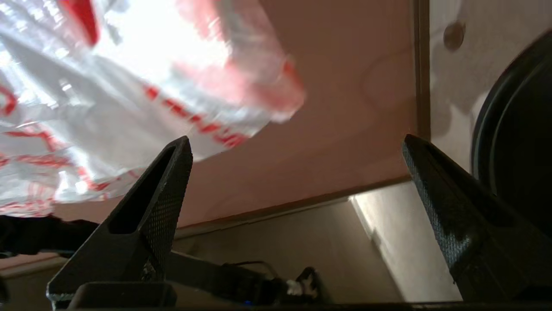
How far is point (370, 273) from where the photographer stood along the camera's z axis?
1.238m

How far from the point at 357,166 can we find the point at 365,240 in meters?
0.734

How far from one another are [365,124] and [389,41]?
0.666 feet

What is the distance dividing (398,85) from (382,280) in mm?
895

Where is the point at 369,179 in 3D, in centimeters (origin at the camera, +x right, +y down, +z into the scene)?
(25.6, 6.6, 77.3)

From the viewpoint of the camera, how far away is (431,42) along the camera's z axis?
67.5 centimetres

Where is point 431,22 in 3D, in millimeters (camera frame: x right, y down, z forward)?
(367, -314, 661)

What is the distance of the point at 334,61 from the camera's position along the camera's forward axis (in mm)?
627

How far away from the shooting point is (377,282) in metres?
1.207

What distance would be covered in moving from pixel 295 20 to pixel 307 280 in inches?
23.40

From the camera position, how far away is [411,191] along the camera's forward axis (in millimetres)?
877

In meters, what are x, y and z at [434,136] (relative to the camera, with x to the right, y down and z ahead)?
(0.421, -0.049, 0.740)

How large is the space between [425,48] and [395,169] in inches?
12.57

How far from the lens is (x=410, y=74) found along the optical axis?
695mm

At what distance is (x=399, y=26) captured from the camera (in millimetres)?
654

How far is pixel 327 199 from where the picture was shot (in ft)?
2.532

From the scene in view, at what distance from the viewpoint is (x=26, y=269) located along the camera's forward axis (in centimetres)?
73.6

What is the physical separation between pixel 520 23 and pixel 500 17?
0.042 meters
